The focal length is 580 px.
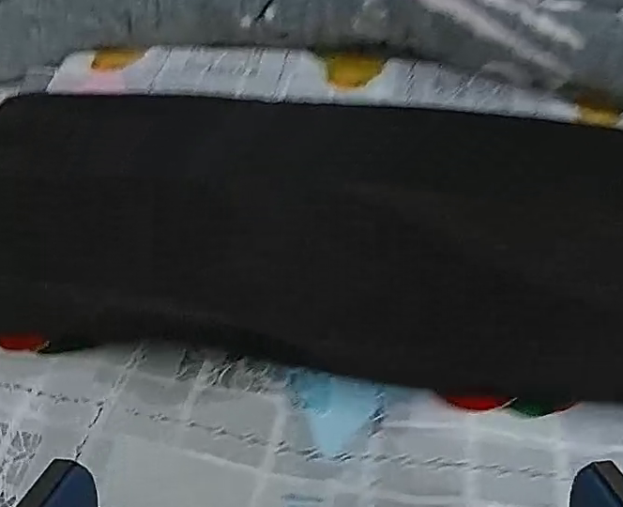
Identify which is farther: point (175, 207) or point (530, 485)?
point (175, 207)

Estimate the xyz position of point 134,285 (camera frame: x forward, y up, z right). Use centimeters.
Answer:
(29.6, -1.6, -9.3)

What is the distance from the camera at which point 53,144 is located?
17.32 inches

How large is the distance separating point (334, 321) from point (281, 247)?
5.8 centimetres

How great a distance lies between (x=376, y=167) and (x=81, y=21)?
0.390 meters

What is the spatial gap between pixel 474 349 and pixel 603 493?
0.565 feet

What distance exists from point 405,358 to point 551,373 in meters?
0.072

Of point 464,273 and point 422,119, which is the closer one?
point 464,273

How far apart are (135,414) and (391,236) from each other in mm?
160

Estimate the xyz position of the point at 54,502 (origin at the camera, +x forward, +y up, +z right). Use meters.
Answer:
(0.091, -0.044, -0.047)

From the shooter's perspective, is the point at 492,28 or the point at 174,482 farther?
the point at 492,28

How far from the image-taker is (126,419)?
9.64 inches

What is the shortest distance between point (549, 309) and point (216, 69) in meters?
0.396

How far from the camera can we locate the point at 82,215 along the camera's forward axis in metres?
0.332

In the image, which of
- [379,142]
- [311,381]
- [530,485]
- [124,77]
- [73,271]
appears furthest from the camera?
[124,77]

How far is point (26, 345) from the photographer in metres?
0.279

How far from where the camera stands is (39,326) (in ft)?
0.935

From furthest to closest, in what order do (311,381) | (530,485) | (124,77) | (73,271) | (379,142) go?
(124,77) > (379,142) > (73,271) > (311,381) > (530,485)

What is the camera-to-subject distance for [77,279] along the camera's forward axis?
0.300 meters

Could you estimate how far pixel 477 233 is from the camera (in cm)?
31.0

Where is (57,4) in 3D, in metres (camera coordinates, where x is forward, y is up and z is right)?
(0.556, 0.279, -0.280)

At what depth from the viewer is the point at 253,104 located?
1.611 feet

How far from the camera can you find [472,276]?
0.287 meters
